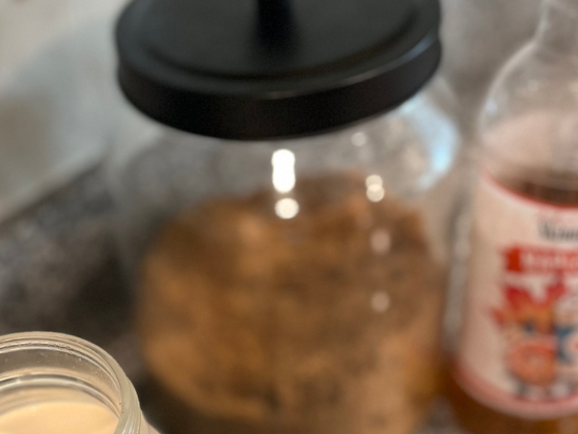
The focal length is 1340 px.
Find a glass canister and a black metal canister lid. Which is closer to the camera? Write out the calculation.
Glass canister: at (285, 204), depth ≈ 62.2 cm
Black metal canister lid: at (278, 42), depth ≈ 52.4 cm
Comparison: 52.4 < 62.2
Answer: black metal canister lid
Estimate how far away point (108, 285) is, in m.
0.68
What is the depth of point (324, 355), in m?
0.59
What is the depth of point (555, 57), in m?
0.54
